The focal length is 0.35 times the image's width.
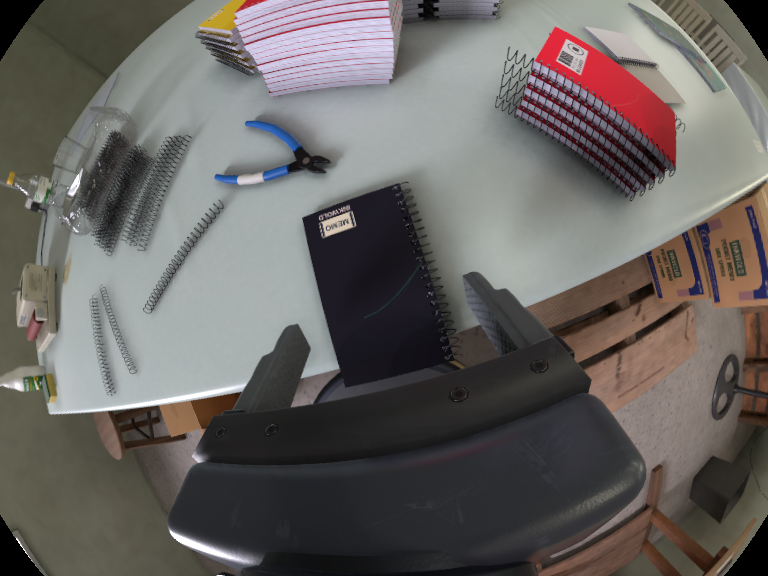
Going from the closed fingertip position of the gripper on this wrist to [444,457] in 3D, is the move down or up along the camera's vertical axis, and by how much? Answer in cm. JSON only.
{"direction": "down", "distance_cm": 1.6}

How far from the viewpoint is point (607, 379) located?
68.7 cm

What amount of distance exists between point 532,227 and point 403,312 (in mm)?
114

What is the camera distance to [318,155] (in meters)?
0.20

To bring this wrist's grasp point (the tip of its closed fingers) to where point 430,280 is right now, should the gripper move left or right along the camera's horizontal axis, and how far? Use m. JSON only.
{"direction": "right", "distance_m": 0.031}

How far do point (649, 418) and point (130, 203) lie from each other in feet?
6.12

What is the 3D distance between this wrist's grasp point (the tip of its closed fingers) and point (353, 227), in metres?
0.07

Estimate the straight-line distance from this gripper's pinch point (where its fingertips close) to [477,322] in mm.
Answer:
69

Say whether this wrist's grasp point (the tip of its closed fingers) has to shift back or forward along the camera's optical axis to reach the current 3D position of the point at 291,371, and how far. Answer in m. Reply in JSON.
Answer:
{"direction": "back", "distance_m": 0.025}

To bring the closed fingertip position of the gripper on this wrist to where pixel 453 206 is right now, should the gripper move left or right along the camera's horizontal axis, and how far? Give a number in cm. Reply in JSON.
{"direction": "right", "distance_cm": 5.1}

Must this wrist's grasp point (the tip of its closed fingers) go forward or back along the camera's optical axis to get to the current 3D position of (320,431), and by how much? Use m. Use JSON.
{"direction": "back", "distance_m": 0.097}

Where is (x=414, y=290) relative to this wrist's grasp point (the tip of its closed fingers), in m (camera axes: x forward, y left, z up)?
(0.018, -0.021, 0.014)

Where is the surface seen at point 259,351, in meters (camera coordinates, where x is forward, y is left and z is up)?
(0.193, 0.099, -0.050)

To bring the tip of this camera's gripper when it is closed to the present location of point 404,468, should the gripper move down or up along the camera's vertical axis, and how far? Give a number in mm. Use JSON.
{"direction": "down", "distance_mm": 19}

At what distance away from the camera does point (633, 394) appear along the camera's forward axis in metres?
0.66

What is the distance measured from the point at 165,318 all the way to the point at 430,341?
25.9 cm

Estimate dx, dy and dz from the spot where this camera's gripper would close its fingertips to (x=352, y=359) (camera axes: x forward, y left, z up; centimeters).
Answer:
(2.0, 2.0, -3.3)

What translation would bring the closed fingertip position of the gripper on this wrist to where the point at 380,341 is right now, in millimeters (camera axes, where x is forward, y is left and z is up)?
(18, 1, -19)

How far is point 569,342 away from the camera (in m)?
0.72

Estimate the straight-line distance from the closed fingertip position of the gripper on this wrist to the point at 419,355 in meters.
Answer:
0.04
